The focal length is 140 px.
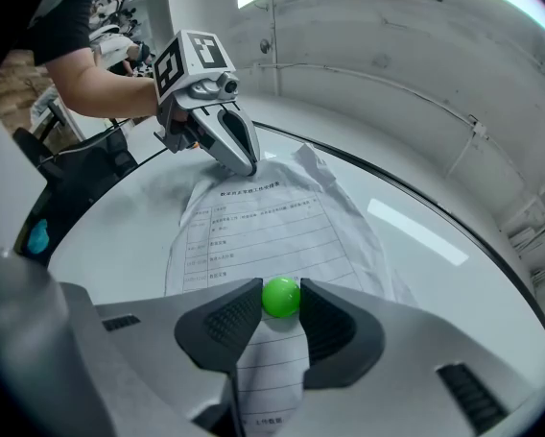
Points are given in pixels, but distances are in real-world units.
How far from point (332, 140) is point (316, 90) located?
91.8 centimetres

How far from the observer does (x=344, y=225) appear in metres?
0.133

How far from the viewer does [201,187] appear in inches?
7.90

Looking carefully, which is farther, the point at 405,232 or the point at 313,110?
the point at 313,110

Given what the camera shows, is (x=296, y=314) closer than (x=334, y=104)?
Yes

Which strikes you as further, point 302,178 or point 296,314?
point 302,178

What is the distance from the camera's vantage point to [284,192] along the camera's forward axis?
0.552ft

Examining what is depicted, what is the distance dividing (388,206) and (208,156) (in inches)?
12.63

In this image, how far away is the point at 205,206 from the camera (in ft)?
0.565

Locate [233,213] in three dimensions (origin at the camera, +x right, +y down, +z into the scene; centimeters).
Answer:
(-4.3, -0.5, 15.9)

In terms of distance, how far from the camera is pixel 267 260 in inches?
4.92

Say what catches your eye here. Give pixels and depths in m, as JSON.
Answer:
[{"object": "green magnet", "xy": [281, 296], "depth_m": 0.109}, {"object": "paper", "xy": [264, 230], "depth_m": 0.143}]

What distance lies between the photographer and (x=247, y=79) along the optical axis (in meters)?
1.956

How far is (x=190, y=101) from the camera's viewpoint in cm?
12.5

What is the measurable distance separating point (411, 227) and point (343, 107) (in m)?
1.693

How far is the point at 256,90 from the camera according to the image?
1.967 meters

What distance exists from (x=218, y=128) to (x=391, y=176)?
24.3 cm

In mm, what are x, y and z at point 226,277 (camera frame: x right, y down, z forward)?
(-40, 51, 121)
